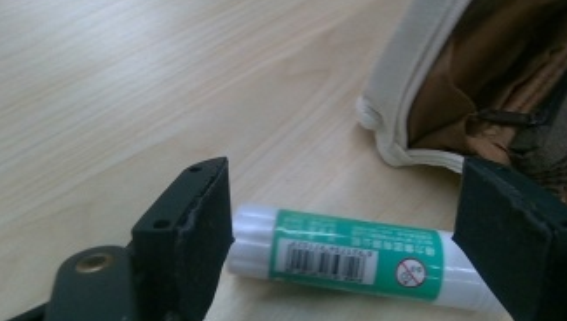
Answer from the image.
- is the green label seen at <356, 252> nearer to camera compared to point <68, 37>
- yes
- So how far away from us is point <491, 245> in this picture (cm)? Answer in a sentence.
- Measured from the camera, point <491, 245> is 8.2 cm away.
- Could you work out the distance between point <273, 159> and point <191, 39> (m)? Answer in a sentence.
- Going straight from point <273, 159> to point <191, 39> covers 0.097 m.
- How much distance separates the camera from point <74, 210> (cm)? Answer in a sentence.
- From where the picture was taken, point <74, 210> is about 15.7 cm away.
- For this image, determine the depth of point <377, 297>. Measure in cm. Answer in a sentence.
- The z-distance from the camera to point <377, 297> is 14.1 cm.
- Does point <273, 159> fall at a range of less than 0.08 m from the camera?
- no
